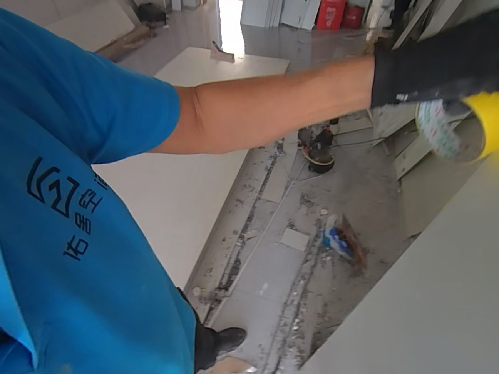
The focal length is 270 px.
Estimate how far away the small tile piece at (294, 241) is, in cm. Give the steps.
Opposite edges: (282, 235), (307, 244)
True size ≈ 16.4 cm
Size in the image = √((307 − 282)² + (244 − 235)²) = 27 px
Distance = focal length × true size / size in the image = 270 × 16.4 / 27 = 164.0 cm
